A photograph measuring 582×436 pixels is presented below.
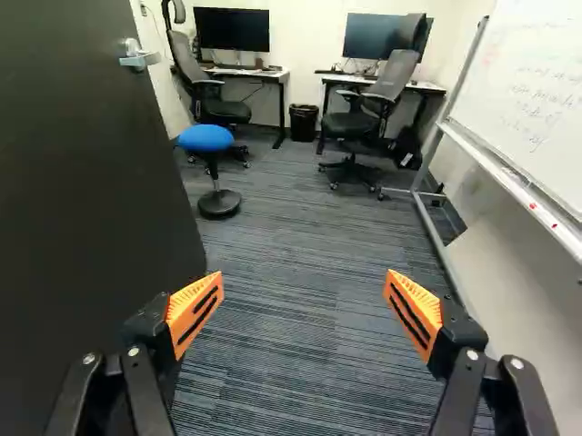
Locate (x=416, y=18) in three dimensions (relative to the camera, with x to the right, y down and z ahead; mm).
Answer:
(791, -1407, 1417)

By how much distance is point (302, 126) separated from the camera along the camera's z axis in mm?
2783

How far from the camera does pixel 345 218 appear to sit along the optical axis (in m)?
1.683

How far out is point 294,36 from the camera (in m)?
2.353

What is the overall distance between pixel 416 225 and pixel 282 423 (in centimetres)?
150.0

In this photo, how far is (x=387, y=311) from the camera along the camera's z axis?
111.8 centimetres

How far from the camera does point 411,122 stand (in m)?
2.702

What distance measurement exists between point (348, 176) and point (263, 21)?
1.794 meters

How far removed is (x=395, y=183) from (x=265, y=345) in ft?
6.269

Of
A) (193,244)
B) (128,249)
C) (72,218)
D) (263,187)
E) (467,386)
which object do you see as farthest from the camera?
(263,187)

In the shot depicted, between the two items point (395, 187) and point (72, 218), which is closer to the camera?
point (72, 218)

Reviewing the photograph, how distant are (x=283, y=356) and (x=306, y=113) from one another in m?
2.645

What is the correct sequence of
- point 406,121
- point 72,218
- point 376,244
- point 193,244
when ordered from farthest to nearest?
point 406,121
point 376,244
point 193,244
point 72,218

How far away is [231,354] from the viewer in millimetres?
923

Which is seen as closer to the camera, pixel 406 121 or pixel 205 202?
pixel 205 202

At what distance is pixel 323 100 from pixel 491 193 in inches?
85.66

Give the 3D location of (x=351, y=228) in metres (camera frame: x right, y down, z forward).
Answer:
(0.387, 0.006, 1.604)

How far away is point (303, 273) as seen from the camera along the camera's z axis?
126.7 cm

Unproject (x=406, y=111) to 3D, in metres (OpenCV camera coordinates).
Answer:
(1.318, -1.427, 2.632)

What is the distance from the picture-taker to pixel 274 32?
92.51 inches

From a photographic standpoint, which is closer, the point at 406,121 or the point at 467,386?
the point at 467,386

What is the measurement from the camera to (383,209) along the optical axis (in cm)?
180.2

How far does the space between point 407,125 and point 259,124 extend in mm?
1984
